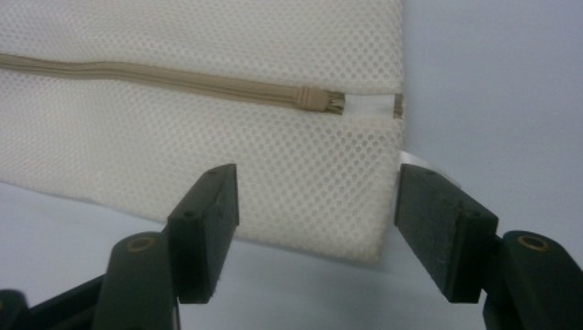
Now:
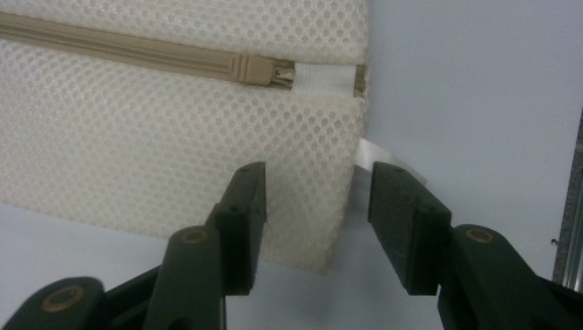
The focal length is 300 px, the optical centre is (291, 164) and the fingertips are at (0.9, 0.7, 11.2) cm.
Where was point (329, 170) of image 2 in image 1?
[376, 174]
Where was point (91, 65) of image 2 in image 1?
[186, 97]
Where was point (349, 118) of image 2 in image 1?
[391, 134]
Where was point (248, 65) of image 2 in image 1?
[308, 95]
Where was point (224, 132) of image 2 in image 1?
[289, 146]
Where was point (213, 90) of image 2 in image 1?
[281, 114]
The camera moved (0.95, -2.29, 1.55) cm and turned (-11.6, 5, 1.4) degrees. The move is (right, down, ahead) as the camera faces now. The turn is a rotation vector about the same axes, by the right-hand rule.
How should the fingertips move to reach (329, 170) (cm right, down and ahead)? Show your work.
In image 1: (376, 174)
Lens distortion: small
With the camera's turn undone = (376, 174) rotated by (11.6, -5, -1.4) degrees = (349, 111)
Parallax in y = 111 − 170 = -59 px
Pixels from centre = 111 − 164 = -53 px
Depth = (focal length × move down − pixels from centre × move ahead) / parallax = (300 × (-2.29) − (-53) × 1.55) / (-59) = (-687 − (-82.15)) / (-59) = -604.85 / (-59) = 10.3 cm
Right of the camera = (x − centre x) × depth / focal length = (329 − 291) × 10.3 / 300 = 1.3 cm
Down from the camera = (y − centre y) × depth / focal length = (170 − 164) × 10.3 / 300 = 0.2 cm
From the fingertips = (right, down, depth) − fingertips = (1.3, 0.2, 10.3) − (0.9, 0.7, 11.2) = (0.4, -0.5, -0.9) cm
Between the fingers? yes
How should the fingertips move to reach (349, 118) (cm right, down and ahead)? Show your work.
In image 1: (391, 134)
Lens distortion: small
With the camera's turn undone = (391, 134) rotated by (11.6, -5, -1.4) degrees = (365, 70)
Parallax in y = 70 − 118 = -48 px
Pixels from centre = 70 − 164 = -94 px
Depth = (focal length × move down − pixels from centre × move ahead) / parallax = (300 × (-2.29) − (-94) × 1.55) / (-48) = (-687 − (-145.7)) / (-48) = -541.3 / (-48) = 11.3 cm
Right of the camera = (x − centre x) × depth / focal length = (349 − 291) × 11.3 / 300 = 2.2 cm
Down from the camera = (y − centre y) × depth / focal length = (118 − 164) × 11.3 / 300 = -1.7 cm
From the fingertips = (right, down, depth) − fingertips = (2.2, -1.7, 11.3) − (0.9, 0.7, 11.2) = (1.3, -2.4, 0.1) cm
Between the fingers? no
